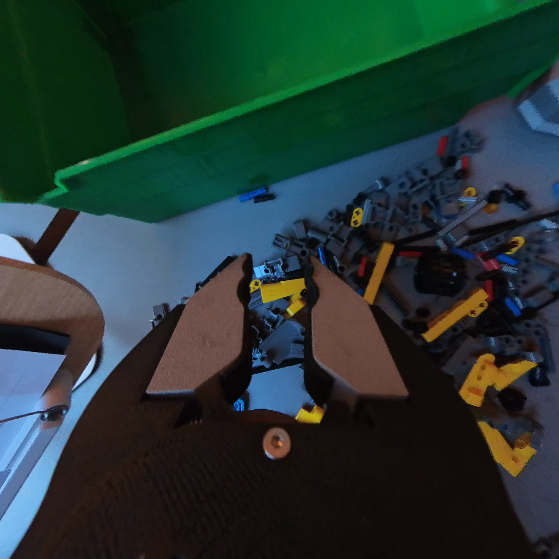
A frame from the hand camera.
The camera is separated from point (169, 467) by 46 millimetres.
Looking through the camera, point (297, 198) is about 198 millimetres away.
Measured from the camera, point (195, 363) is 71 millimetres away.
